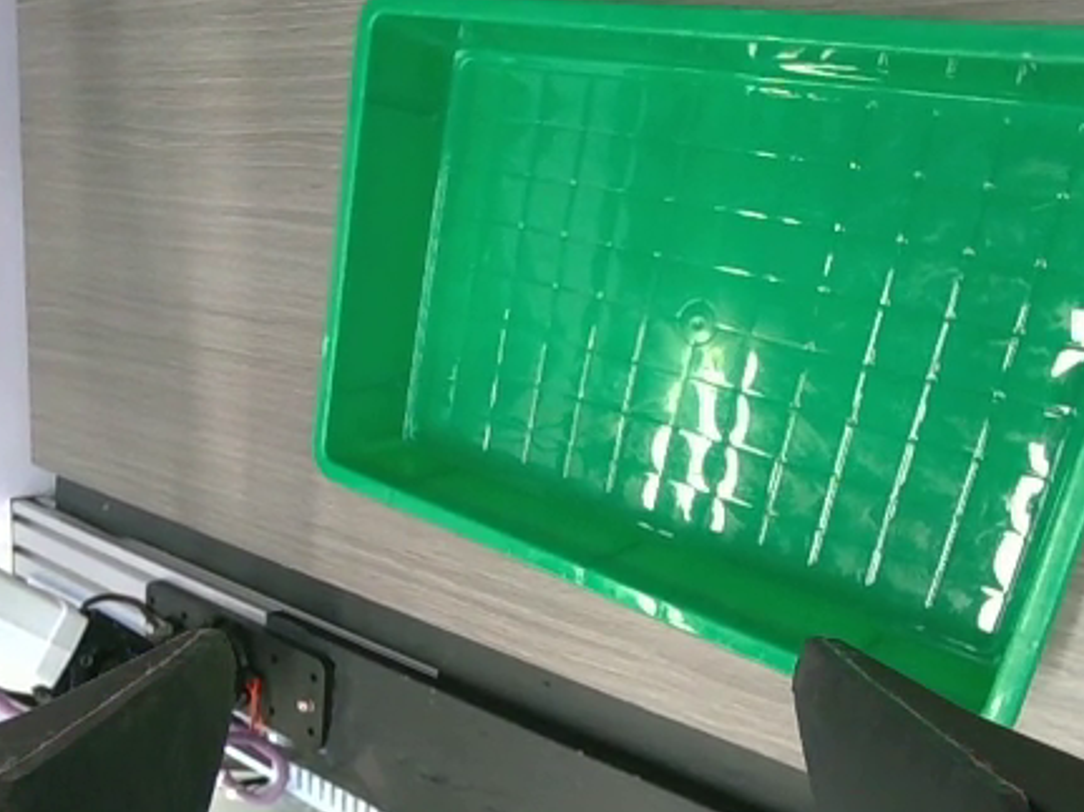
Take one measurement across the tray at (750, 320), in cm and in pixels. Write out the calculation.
Physical size ≈ 24.6 cm
Opposite edges: (741, 652), (807, 15)
Size in the image = √((807 - 741)² + (652 - 15)²) = 640 px
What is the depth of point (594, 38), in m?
0.425
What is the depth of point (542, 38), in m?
0.449
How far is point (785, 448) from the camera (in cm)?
44.8
